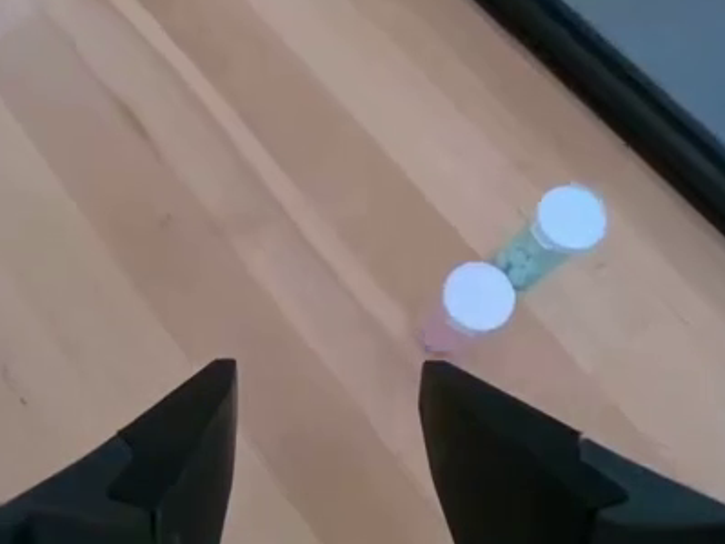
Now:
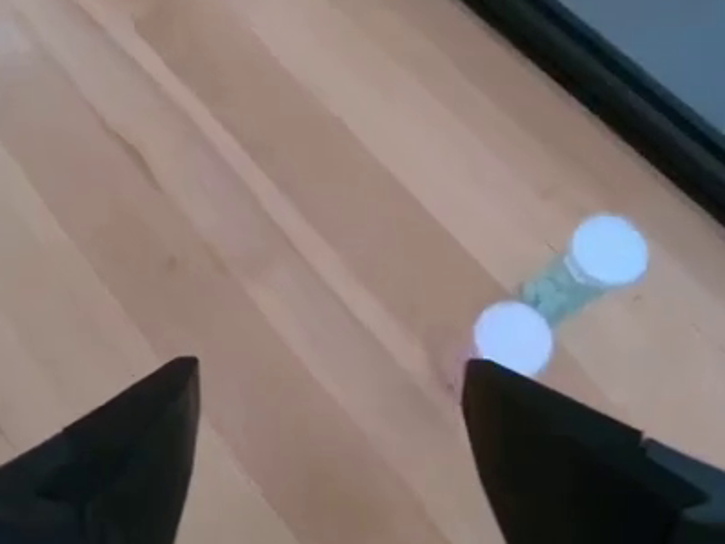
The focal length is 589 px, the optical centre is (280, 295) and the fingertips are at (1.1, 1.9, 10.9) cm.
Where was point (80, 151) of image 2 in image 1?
[84, 117]
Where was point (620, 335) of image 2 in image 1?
[583, 301]
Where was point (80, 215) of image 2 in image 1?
[83, 179]
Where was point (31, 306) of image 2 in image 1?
[37, 267]
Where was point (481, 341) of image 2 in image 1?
[449, 302]
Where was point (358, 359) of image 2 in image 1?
[340, 316]
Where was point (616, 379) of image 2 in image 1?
[578, 342]
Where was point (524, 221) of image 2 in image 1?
[499, 191]
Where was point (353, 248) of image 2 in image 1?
[338, 212]
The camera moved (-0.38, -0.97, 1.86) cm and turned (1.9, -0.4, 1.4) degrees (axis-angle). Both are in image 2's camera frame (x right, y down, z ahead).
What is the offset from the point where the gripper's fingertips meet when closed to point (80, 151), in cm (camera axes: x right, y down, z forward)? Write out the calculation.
In image 1: (84, 117)
Lens distortion: small
With the camera's turn undone = (84, 117) rotated by (-1.9, 0.4, -1.4) degrees = (86, 143)
Disparity in y = 143 - 151 = -8 px, too small to triangulate
Depth by eye ≈ 30.5 cm
Right of the camera = (x - centre x) × depth / focal length = (80 - 280) × 30.5 / 589 = -10.4 cm
Down from the camera = (y - centre y) × depth / focal length = (151 - 295) × 30.5 / 589 = -7.5 cm
From the fingertips = (right, down, depth) - fingertips = (-10.4, -7.5, 30.5) - (1.1, 1.9, 10.9) = (-11.5, -9.4, 19.6) cm
Between the fingers? no
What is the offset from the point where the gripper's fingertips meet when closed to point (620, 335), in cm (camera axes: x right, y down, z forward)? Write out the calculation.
In image 1: (583, 301)
Lens distortion: small
With the camera's turn undone = (583, 301) rotated by (-1.9, 0.4, -1.4) degrees = (589, 313)
Disparity in x = 589 - 620 = -31 px
Pixels from centre = 589 - 280 = 309 px
Depth = (focal length × move right - pixels from centre × move ahead) / disparity = (589 × (-0.38) - 309 × 1.86) / (-31) = (-223.82 - 574.74) / (-31) = -798.56 / (-31) = 25.8 cm
Right of the camera ≈ 15.1 cm
Down from the camera ≈ 1.8 cm
From the fingertips = (right, down, depth) - fingertips = (15.1, 1.8, 25.8) - (1.1, 1.9, 10.9) = (14.0, -0.1, 14.9) cm
Between the fingers? no
